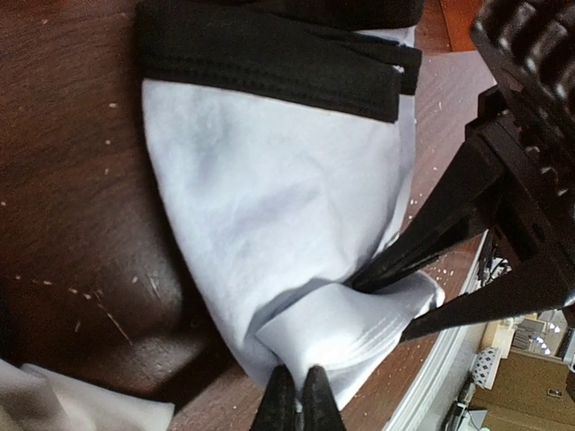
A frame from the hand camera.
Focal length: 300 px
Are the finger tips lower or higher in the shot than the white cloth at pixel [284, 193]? lower
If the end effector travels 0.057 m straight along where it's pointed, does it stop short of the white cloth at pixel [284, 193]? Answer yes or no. no
